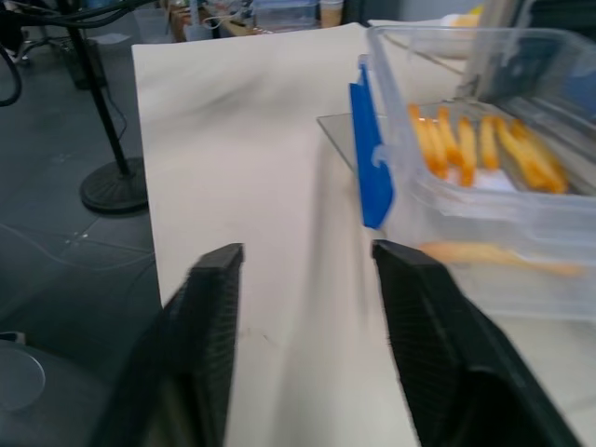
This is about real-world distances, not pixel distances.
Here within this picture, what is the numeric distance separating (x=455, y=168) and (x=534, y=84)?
0.142 m

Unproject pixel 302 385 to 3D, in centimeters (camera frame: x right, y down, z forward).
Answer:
(0.4, 7.9, 17.8)

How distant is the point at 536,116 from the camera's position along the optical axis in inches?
12.04

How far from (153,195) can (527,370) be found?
298mm

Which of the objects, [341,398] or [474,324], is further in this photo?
[341,398]

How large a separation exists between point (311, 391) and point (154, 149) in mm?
287

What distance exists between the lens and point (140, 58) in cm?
59.5

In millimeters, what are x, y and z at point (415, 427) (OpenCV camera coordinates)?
(25, 41, 73)

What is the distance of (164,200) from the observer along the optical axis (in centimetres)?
30.3

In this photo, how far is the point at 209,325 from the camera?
6.3cm

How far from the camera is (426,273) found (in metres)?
0.073

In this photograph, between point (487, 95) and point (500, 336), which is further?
point (487, 95)

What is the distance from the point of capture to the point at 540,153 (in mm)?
271

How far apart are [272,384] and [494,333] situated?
13.9 centimetres

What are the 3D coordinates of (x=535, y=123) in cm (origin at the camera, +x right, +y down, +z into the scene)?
(20.1, -8.2, 30.1)

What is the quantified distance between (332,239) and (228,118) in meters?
0.225

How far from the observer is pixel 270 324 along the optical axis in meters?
0.207

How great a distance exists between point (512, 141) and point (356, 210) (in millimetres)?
135

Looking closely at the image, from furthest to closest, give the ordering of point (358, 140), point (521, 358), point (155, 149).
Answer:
point (155, 149), point (358, 140), point (521, 358)

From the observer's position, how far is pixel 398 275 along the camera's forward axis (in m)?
0.080

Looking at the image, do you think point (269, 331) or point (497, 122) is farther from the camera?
point (497, 122)

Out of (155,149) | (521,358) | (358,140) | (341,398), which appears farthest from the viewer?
(155,149)

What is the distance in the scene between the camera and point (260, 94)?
458 millimetres
